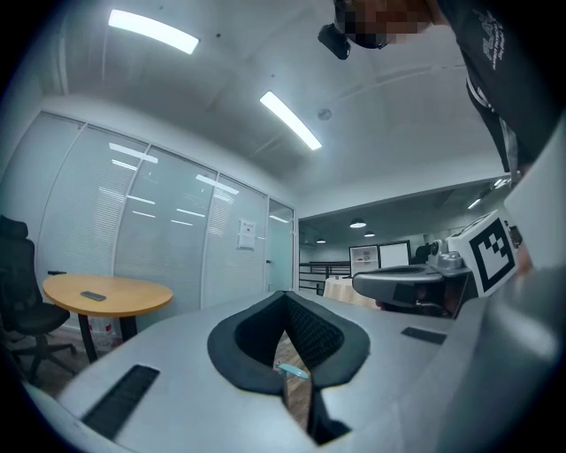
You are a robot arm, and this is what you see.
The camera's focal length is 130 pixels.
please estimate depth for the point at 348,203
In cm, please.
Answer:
I'd estimate 265.4 centimetres.
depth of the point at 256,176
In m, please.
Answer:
2.553 metres.
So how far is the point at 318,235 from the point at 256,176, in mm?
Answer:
That's roughly 4317 millimetres.
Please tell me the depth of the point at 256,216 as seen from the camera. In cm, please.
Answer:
240.0 centimetres from the camera.
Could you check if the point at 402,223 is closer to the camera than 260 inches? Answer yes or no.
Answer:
yes
